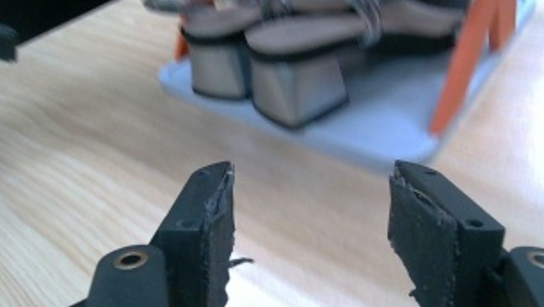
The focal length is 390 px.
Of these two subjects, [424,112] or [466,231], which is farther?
[424,112]

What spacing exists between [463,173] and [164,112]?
222 millimetres

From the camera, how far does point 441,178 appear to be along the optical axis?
0.299 ft

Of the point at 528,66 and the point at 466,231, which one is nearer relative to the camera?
the point at 466,231

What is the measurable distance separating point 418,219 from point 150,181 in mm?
201

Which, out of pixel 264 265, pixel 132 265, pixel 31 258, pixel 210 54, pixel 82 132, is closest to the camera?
pixel 132 265

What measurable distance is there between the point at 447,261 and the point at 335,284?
0.359ft

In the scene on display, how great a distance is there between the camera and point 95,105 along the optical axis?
0.342 meters

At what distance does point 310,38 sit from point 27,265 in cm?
20.7

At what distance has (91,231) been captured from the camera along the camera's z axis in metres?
0.228

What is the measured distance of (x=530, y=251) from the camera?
0.067m

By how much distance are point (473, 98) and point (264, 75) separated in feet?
0.462

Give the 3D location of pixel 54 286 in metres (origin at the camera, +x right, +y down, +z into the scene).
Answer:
(-0.115, 0.070, 0.202)

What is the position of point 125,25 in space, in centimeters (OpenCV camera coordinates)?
(-17.8, -15.6, 48.0)

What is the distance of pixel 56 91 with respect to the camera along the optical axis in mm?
378

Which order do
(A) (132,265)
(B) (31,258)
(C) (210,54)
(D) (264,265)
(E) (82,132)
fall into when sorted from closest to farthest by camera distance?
(A) (132,265) < (D) (264,265) < (B) (31,258) < (C) (210,54) < (E) (82,132)

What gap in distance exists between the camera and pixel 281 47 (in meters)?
0.222

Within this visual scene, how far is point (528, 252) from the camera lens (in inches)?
2.62

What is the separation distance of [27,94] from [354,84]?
0.315m

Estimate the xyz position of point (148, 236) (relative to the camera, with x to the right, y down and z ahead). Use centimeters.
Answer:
(-6.9, 4.7, 21.6)

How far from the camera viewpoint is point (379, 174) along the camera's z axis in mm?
221

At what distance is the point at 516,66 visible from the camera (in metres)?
0.276

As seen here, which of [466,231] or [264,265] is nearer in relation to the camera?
[466,231]
